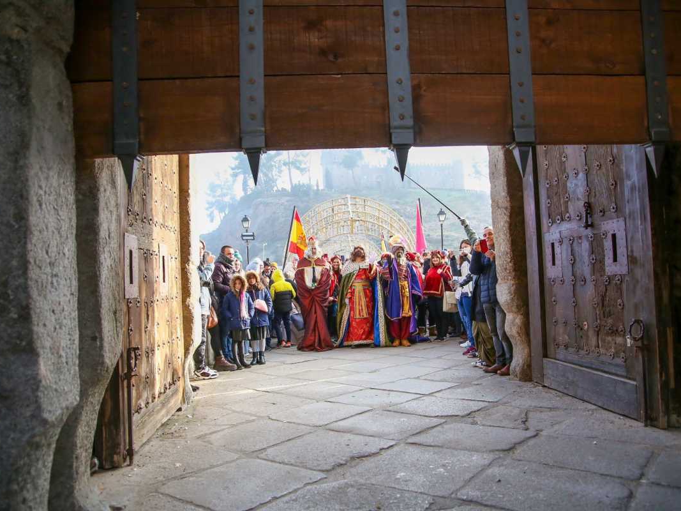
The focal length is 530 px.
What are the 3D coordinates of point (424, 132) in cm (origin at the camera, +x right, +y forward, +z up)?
(37, 232, 54)

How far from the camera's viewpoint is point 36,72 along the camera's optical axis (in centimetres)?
195

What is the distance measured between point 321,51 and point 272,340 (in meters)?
8.85

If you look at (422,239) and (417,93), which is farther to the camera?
(422,239)

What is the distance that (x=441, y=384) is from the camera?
5588 mm

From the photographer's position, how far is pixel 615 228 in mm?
4111

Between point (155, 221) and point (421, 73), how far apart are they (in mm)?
2641

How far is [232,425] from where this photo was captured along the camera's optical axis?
425cm

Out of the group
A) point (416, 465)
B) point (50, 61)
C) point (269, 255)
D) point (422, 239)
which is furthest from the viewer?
point (269, 255)

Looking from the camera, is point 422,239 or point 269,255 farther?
point 269,255

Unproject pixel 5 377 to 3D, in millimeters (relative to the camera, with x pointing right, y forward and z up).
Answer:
(-1119, 1810, -407)

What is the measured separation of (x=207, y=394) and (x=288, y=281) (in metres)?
5.61

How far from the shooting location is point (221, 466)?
3273 millimetres

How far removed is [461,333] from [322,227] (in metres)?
11.5

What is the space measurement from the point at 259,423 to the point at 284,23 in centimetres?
310

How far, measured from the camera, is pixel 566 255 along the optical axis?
4789 mm

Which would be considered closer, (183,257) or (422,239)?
(183,257)

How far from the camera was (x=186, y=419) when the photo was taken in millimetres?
4495

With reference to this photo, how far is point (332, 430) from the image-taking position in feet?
13.0

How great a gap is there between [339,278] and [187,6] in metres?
8.10

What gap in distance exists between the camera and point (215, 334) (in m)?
7.44

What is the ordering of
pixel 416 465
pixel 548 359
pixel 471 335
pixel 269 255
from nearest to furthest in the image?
pixel 416 465
pixel 548 359
pixel 471 335
pixel 269 255

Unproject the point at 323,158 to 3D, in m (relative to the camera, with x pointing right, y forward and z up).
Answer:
(-2.40, 75.02, 13.60)
